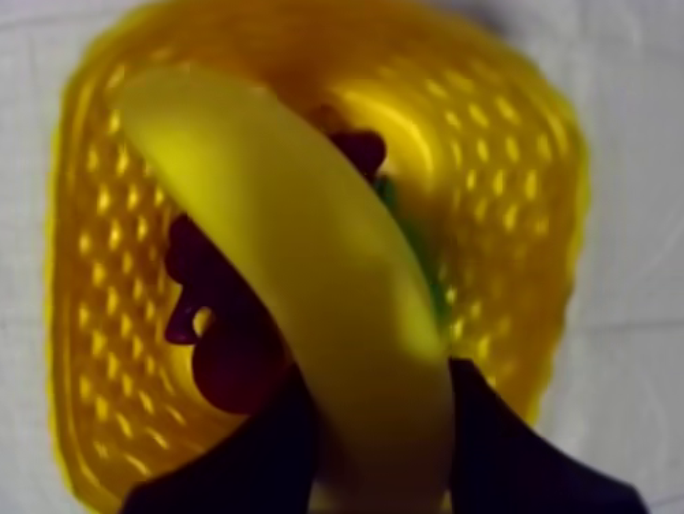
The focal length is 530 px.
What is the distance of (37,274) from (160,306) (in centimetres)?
9.2

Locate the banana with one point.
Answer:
(298, 260)

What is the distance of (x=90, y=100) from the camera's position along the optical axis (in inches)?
5.98

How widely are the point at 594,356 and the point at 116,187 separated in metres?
0.274

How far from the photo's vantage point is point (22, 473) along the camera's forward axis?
28.0 centimetres

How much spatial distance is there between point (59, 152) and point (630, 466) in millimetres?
381

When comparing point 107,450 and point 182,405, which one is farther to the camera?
point 182,405

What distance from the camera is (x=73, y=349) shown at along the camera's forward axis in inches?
6.77

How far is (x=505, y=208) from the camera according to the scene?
220 mm

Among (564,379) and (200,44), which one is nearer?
(200,44)

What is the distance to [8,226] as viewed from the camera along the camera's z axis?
0.252 meters

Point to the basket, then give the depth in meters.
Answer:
(515, 164), 0.210 meters

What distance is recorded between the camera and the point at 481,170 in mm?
234

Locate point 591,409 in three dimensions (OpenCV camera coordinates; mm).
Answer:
(157, 98, 300)

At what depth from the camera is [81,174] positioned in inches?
6.30

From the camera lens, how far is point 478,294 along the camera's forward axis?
0.235 m

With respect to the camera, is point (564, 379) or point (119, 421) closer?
point (119, 421)

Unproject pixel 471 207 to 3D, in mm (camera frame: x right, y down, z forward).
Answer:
(60, -23, 242)

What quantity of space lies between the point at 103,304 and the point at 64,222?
4.4 centimetres
